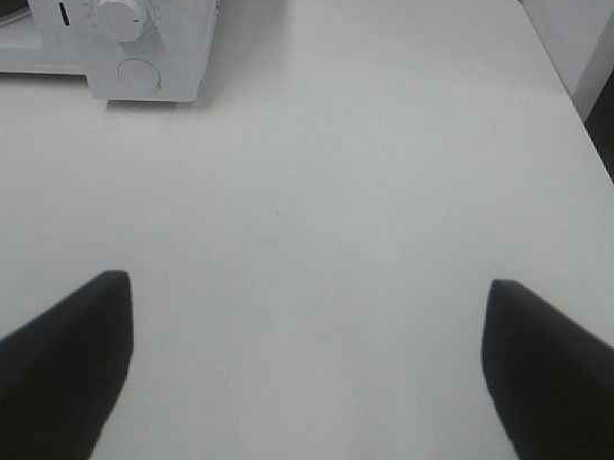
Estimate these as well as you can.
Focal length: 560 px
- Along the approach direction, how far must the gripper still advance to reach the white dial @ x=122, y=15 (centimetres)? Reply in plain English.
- The forward offset of the white dial @ x=122, y=15 from the gripper's fingertips along the approach axis is 35.0cm.
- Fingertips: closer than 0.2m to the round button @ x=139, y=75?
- nope
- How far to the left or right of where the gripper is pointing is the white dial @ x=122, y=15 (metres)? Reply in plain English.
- In the left-right direction, the white dial @ x=122, y=15 is displaced from the claw by 0.140m to the left.
